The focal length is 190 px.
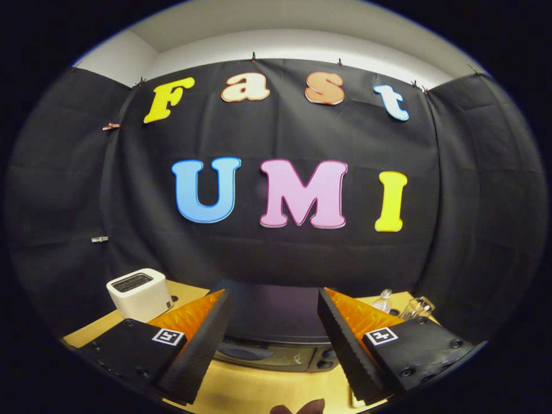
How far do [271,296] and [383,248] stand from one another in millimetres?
571

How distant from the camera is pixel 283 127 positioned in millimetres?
669

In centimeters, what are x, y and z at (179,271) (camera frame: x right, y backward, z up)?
(-43.5, -72.4, -33.0)

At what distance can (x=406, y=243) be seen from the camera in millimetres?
696

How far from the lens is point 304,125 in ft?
2.175

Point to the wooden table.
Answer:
(258,390)

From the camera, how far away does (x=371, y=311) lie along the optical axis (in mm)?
88

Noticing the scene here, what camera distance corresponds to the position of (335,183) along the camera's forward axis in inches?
26.72

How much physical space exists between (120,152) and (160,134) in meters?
0.276

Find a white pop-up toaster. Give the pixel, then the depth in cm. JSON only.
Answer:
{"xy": [140, 293], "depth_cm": 36.3}

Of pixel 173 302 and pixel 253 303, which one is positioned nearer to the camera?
pixel 253 303

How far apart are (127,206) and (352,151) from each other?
3.425 ft

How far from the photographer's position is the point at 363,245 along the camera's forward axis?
27.62 inches

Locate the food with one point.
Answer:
(298, 408)

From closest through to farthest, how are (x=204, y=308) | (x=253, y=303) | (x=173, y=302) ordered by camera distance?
(x=204, y=308), (x=253, y=303), (x=173, y=302)

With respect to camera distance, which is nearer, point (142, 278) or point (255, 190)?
point (142, 278)

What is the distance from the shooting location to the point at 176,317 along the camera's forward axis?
0.083m

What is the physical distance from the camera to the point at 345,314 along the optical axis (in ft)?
0.301

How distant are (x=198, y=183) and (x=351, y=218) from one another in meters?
0.622

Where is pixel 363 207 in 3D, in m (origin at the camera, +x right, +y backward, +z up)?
(0.342, -0.687, 0.001)

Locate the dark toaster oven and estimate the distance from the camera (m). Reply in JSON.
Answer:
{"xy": [274, 321], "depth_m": 0.290}
